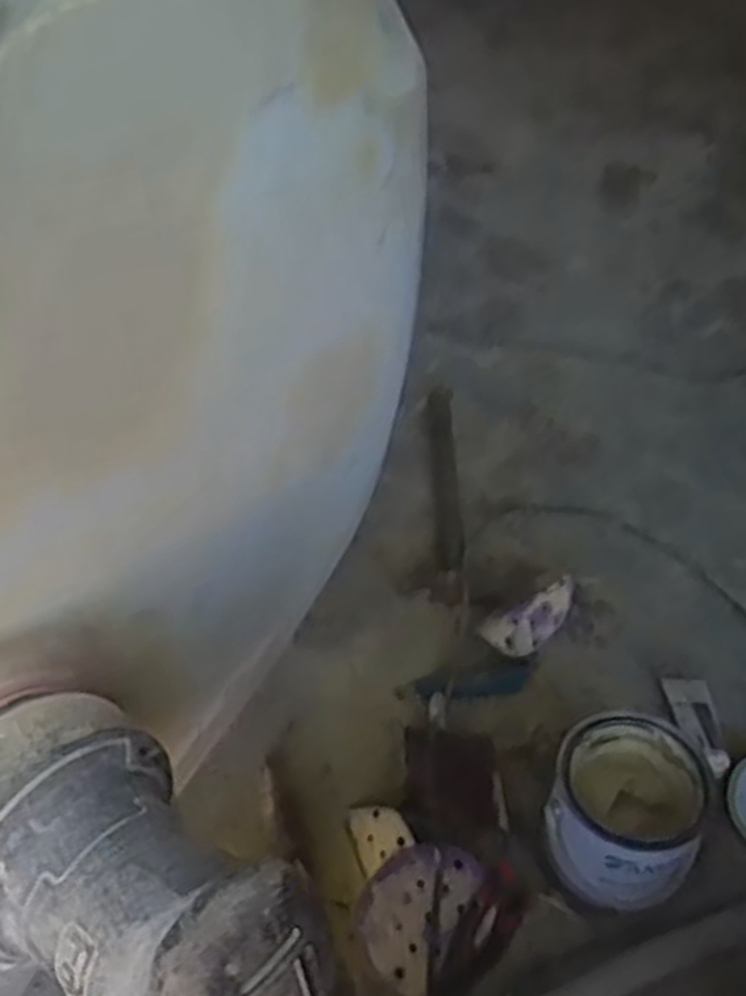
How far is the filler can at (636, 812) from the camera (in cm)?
94.8
